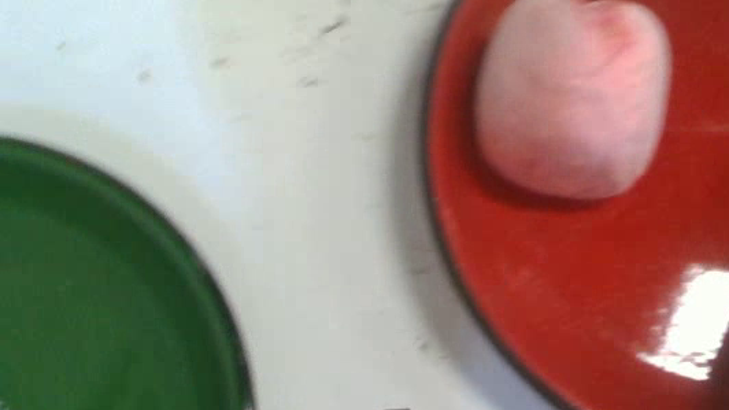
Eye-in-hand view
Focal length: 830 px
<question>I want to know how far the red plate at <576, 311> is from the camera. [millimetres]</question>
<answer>~311 millimetres</answer>
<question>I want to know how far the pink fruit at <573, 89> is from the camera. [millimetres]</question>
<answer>~262 millimetres</answer>
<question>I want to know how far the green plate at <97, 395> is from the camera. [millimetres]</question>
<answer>~298 millimetres</answer>
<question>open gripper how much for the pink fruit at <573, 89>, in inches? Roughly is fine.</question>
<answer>~3 inches</answer>
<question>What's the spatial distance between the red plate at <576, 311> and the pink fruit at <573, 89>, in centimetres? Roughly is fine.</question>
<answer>~9 centimetres</answer>
